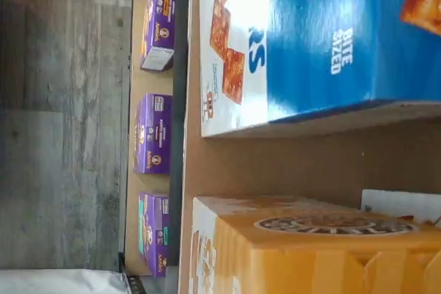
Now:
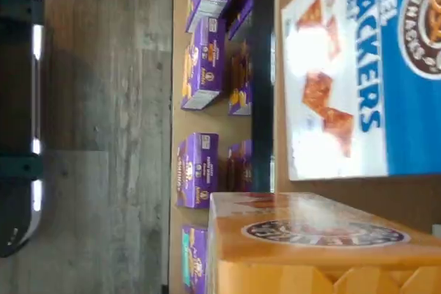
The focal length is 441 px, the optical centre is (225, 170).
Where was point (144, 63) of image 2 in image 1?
[103, 19]
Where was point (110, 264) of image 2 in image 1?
[64, 230]
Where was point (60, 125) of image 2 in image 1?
[11, 83]
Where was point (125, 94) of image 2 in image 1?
[82, 52]
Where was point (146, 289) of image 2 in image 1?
[102, 256]
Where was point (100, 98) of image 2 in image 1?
[54, 55]
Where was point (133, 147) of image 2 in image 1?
[90, 108]
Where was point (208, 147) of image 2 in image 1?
[161, 109]
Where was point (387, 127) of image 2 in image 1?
[268, 63]
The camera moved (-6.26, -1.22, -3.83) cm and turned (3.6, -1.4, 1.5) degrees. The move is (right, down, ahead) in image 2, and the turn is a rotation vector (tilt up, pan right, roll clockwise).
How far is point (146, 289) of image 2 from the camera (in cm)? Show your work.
Same point in image 1: (102, 256)
Lens distortion: small
Corrected for the turn = (102, 256) rotated by (-3.6, 1.4, -1.5) degrees = (115, 288)
Shift in x = 115 - 146 = -31 px
Pixels from centre = 115 - 225 = -110 px
Depth = (focal length * move right - pixels from centre * move ahead) / shift = (441 * (-6.26) - (-110) * (-3.83)) / (-31) = (-2760.66 - 421.3) / (-31) = -3181.96 / (-31) = 102.6 cm
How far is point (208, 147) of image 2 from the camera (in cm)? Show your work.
Same point in image 1: (161, 109)
Lens distortion: small
Corrected for the turn = (161, 109) rotated by (-3.6, 1.4, -1.5) degrees = (171, 139)
Shift in x = 171 - 208 = -37 px
Pixels from centre = 171 - 225 = -54 px
Depth = (focal length * move right - pixels from centre * move ahead) / shift = (441 * (-6.26) - (-54) * (-3.83)) / (-37) = (-2760.66 - 206.82) / (-37) = -2967.48 / (-37) = 80.2 cm
